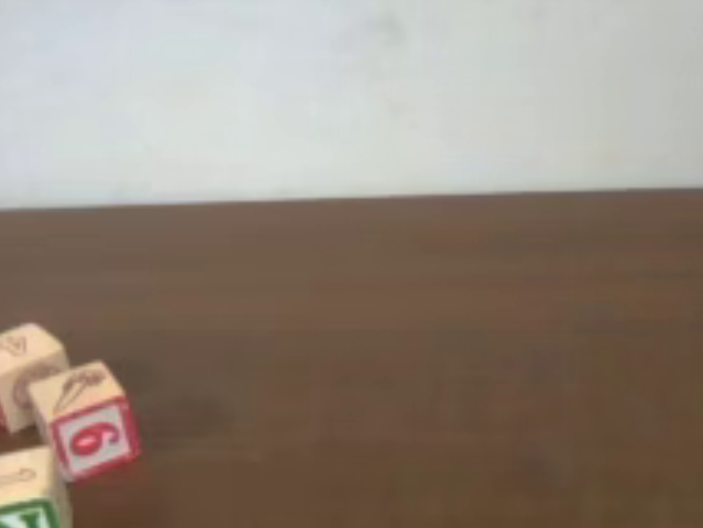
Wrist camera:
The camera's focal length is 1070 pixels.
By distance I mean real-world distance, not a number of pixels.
1. The spot at pixel (202,506) from the spot at pixel (31,222), distance?
31.8 centimetres
2. please estimate depth for the spot at pixel (202,506)
40.4 centimetres
3. Using depth, how far is the spot at pixel (206,143) from the spot at pixel (457,41)?
16.2 centimetres
4. Which one is closer up, the spot at pixel (34,437) or the spot at pixel (331,278)?
the spot at pixel (34,437)
